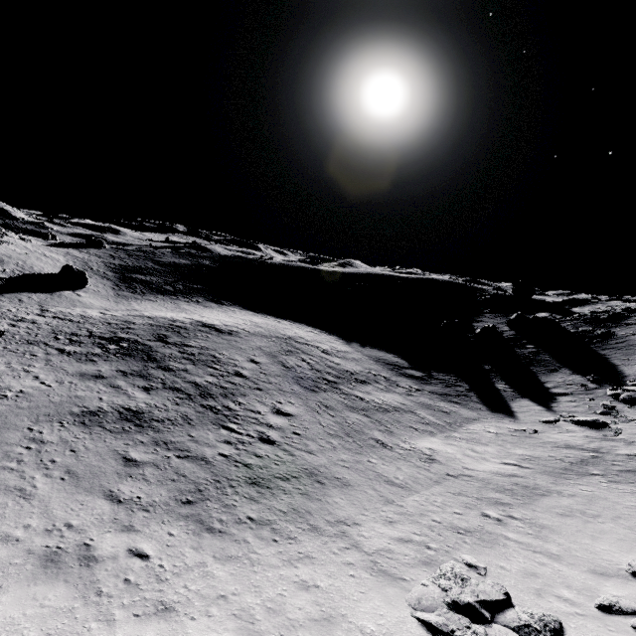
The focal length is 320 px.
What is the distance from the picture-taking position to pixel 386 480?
50.0ft

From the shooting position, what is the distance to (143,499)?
1162 cm

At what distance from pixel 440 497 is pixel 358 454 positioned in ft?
14.6

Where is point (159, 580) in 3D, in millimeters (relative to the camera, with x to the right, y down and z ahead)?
(-4361, 7232, 8750)

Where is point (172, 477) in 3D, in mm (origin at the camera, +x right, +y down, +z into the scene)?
(-5941, 6509, 12977)

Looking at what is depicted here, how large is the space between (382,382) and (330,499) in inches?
634

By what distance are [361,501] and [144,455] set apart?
9.62m

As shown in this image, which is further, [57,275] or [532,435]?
[57,275]

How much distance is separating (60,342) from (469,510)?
2833 cm

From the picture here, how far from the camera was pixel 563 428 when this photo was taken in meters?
20.7

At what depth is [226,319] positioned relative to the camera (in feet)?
128

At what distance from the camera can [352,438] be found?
60.9ft

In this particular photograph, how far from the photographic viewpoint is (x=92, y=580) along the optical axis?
8.41 metres

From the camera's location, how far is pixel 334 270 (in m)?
75.2

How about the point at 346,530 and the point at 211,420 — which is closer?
the point at 346,530

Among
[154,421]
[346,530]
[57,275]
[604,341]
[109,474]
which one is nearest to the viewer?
[346,530]

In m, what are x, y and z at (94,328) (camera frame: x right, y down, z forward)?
(-19.51, 0.91, 27.81)

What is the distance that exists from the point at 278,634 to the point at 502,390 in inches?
1036

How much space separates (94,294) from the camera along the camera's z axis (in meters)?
39.6

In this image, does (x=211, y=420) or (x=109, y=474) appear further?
(x=211, y=420)

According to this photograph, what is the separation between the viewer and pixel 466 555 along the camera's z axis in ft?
35.5

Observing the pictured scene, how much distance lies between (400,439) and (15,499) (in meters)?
17.7

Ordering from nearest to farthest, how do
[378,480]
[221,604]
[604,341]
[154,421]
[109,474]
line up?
[221,604], [109,474], [378,480], [154,421], [604,341]
